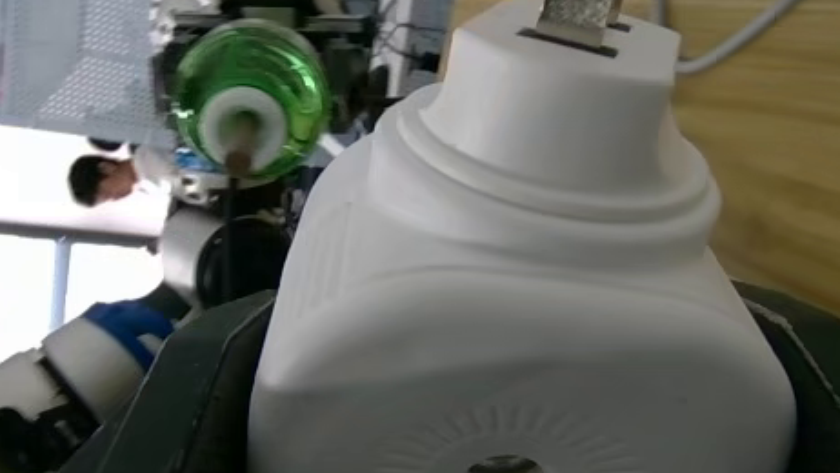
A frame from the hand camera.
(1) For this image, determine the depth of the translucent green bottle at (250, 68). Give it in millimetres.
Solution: The distance between the lens and the translucent green bottle at (250, 68) is 244 mm.
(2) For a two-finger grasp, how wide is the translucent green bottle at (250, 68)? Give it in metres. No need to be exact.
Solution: The width of the translucent green bottle at (250, 68) is 0.05 m.
